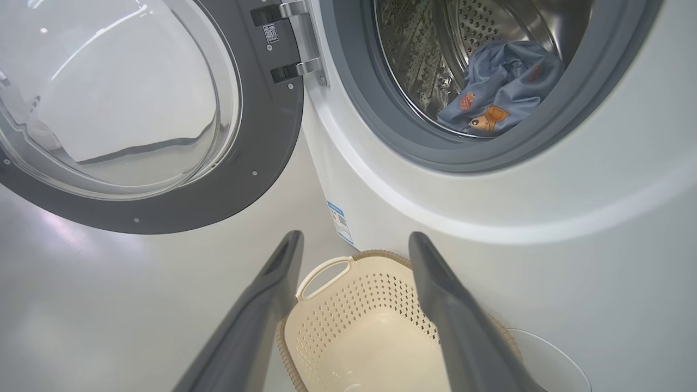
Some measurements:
Query: In this picture, how far from the camera is the door at [136, 109]? In m, please. Answer in JSON.
Result: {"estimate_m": 0.358}
Query: Range to pixel [131, 106]? In m, please. Answer in JSON.
Result: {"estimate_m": 0.355}
Query: Distance from the steel drum at [436, 49] to pixel [380, 307]? In m, please. Answer in JSON.
Result: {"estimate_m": 0.584}
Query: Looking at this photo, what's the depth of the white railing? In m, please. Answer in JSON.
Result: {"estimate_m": null}
Query: Locate the clothes and estimate the distance from the camera (m). Answer in JSON.
Result: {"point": [500, 87], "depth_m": 0.326}
